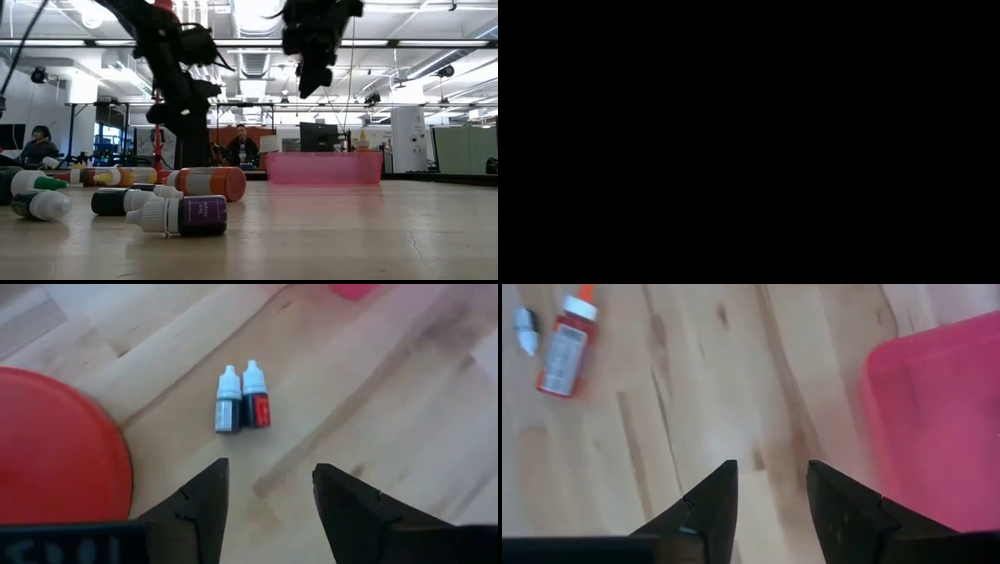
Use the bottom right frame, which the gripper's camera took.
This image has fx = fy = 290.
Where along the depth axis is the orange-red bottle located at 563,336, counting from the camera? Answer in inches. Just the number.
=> 10.8
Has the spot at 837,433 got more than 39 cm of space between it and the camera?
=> no
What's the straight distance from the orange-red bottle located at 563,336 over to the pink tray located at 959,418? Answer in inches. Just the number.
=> 14.4
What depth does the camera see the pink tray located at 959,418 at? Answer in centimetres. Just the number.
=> 25.1
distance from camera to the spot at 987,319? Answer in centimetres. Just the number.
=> 24.8
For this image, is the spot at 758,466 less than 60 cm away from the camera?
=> yes
